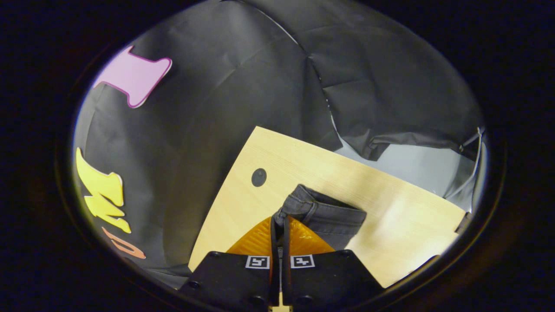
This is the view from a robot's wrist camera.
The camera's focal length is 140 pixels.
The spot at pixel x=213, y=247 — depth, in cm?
40.3 centimetres
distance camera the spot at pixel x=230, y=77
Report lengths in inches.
13.5 inches
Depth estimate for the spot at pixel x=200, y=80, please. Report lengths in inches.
11.4 inches
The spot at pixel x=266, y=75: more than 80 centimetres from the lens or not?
Nope
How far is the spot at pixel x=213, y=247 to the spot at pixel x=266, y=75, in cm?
76.6 centimetres
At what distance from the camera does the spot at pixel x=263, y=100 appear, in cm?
45.5 centimetres
